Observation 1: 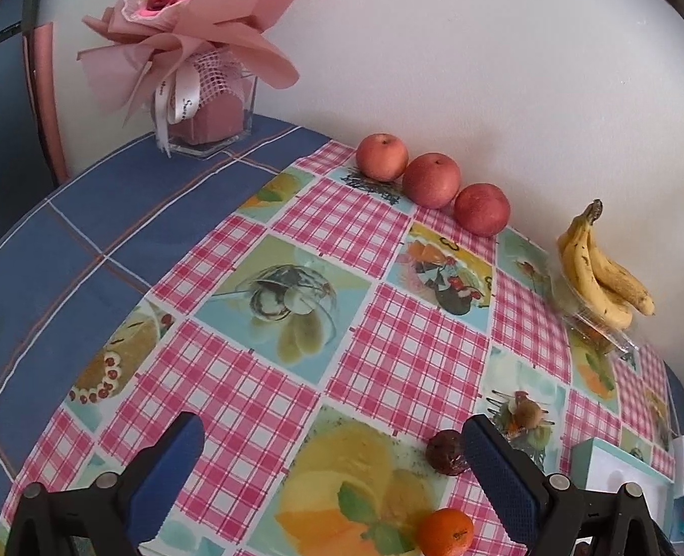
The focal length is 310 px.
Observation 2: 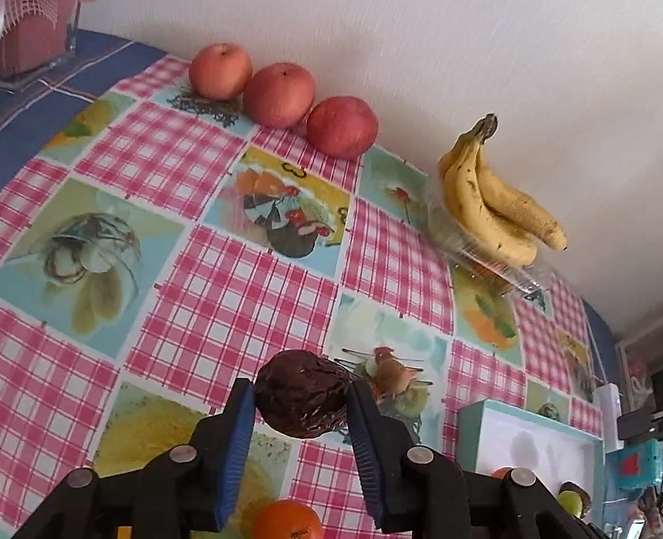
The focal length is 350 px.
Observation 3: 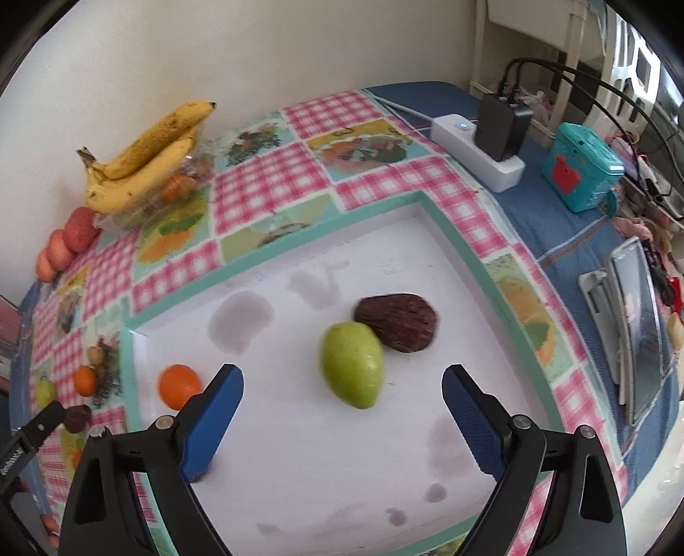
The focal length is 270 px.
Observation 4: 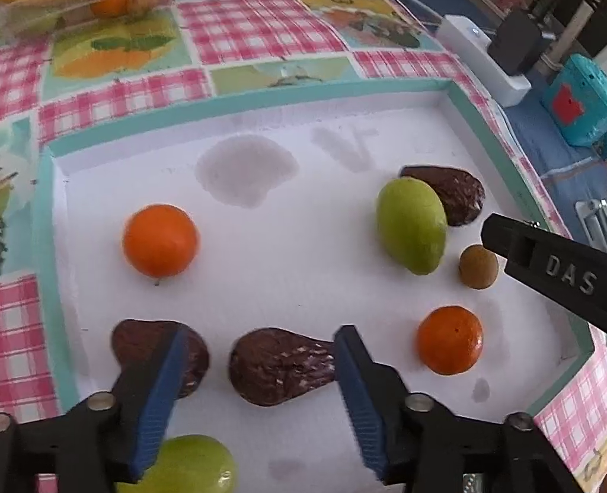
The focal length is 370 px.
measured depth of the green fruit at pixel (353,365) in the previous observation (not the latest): 0.136 meters
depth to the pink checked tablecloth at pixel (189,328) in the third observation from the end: 0.209 meters
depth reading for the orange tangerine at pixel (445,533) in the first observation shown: 0.134 meters
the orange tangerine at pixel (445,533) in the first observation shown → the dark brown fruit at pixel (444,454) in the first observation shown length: 0.056 meters
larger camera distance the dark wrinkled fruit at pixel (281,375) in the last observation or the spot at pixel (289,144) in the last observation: the spot at pixel (289,144) in the last observation
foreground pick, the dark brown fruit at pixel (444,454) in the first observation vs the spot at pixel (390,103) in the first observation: the dark brown fruit at pixel (444,454) in the first observation
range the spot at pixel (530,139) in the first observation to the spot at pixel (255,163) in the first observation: 0.387 meters
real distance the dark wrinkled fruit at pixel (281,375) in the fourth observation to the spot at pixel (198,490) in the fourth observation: 0.057 meters
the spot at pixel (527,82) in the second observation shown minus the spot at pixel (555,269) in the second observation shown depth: -0.195 meters
